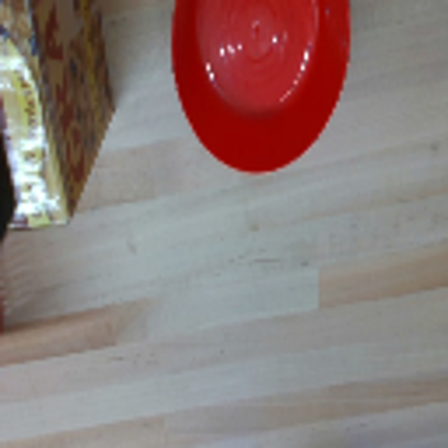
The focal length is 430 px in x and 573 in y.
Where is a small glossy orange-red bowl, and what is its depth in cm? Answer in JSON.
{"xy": [260, 82], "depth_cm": 33.6}
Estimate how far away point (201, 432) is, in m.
0.45
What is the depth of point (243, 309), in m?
0.40
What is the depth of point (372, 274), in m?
0.39
